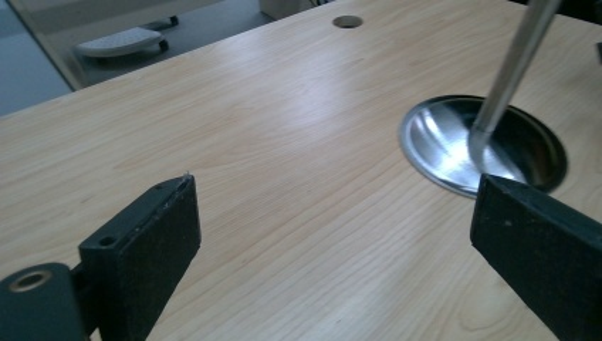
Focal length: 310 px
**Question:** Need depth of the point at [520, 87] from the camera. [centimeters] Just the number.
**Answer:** 34.9

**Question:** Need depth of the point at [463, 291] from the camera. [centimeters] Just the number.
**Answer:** 20.5

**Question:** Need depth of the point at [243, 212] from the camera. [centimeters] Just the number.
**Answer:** 25.9

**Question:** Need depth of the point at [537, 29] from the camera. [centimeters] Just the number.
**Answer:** 21.4

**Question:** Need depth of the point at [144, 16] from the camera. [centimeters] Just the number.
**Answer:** 120.6

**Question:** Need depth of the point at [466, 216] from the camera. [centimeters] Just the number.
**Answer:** 24.2

